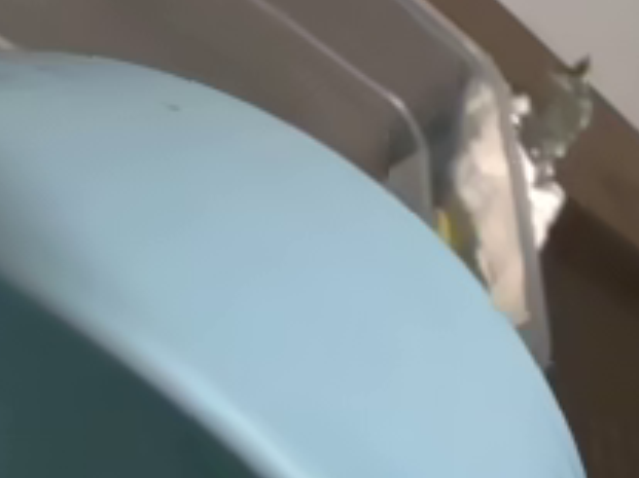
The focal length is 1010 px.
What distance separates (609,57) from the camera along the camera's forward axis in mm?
673

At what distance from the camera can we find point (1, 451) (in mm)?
140

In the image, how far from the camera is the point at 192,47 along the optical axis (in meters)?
0.329

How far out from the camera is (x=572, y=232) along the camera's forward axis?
1.795ft

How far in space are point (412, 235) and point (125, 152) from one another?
3.0 cm

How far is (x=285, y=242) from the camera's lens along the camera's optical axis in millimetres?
84

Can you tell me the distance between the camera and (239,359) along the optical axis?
0.069 m

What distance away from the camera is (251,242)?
0.266 feet

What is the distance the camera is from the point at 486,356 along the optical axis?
0.092 metres

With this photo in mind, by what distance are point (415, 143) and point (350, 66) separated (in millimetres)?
37

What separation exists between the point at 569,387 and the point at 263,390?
413 mm

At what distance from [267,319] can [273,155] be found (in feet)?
0.080

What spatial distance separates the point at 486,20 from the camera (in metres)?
0.621

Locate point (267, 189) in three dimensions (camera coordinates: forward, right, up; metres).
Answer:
(0.089, -0.004, 0.004)

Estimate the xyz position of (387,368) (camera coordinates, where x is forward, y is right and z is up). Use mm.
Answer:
(80, 5, -10)

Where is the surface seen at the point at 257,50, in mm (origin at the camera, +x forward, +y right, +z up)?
(329, -18, 59)
